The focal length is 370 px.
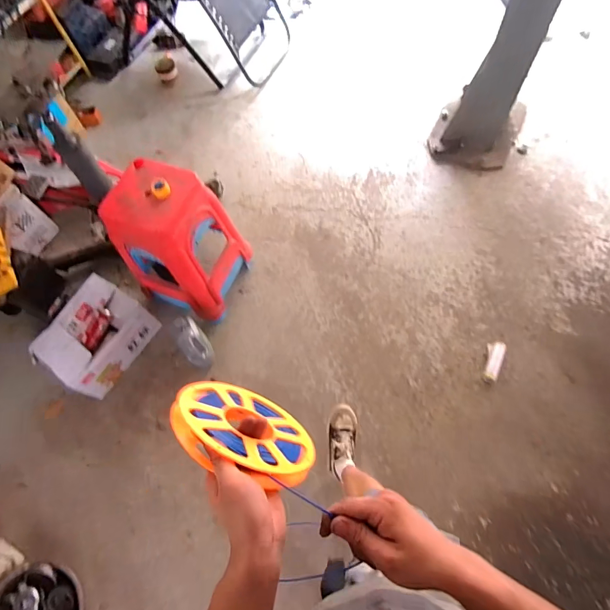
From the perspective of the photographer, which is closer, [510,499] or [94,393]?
[510,499]

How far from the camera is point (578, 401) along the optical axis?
59.16 inches

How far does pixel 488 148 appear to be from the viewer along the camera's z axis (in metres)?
2.069

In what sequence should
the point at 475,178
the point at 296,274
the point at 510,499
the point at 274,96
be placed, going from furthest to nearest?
the point at 274,96
the point at 475,178
the point at 296,274
the point at 510,499

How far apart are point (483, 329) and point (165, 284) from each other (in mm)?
1385

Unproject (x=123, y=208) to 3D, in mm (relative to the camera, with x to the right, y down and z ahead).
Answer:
(-607, -314, 1266)

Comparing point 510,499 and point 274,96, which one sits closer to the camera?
point 510,499

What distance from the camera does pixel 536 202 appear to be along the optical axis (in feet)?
6.414

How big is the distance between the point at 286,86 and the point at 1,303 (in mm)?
2016

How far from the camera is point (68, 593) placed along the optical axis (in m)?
1.186

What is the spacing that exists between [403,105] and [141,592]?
2768 mm

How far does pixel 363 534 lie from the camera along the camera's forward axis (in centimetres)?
33.3

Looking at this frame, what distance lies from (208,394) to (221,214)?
112.1 centimetres

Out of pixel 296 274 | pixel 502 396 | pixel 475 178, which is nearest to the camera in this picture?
pixel 502 396

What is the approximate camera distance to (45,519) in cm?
132.3

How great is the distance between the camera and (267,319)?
1696 mm

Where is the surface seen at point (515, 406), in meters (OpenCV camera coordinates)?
(0.859, 0.423, 1.496)

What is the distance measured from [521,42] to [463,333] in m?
1.282

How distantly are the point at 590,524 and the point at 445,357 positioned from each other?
778 mm

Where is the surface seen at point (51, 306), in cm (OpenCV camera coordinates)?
(-104.8, 1.4, 152.0)

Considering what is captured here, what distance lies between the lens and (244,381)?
1.581m

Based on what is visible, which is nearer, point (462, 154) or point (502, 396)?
point (502, 396)

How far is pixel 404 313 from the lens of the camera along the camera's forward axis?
1.668 meters
